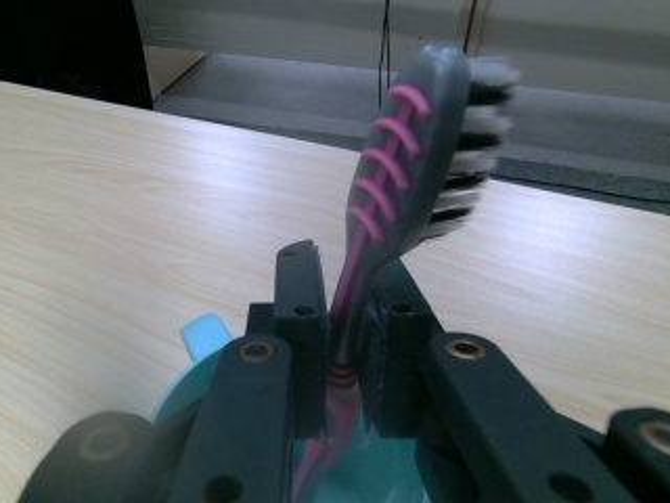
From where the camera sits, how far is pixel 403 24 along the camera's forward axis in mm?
1308

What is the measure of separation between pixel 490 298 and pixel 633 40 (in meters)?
1.23

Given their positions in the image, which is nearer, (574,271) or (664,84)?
(574,271)

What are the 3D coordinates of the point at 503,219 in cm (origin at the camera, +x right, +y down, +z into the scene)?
(12.5, -2.4, 35.3)

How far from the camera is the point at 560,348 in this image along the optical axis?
27.7 cm

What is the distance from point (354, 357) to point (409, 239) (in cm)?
3.0

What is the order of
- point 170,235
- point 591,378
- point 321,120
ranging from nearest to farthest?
point 591,378 → point 170,235 → point 321,120

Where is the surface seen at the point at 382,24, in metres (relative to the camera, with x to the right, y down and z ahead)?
(0.131, -0.647, 1.307)

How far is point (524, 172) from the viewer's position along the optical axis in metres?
1.47

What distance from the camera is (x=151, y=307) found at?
29.5 centimetres

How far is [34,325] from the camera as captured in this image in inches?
11.13

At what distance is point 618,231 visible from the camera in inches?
13.53

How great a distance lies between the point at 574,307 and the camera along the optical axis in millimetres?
298

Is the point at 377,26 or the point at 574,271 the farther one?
the point at 377,26

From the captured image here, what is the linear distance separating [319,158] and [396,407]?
1.137 ft

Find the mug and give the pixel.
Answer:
[210,361]

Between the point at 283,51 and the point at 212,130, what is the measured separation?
1145 mm

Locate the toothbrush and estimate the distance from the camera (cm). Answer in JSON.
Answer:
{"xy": [415, 168], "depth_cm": 7.2}

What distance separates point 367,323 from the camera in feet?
0.29
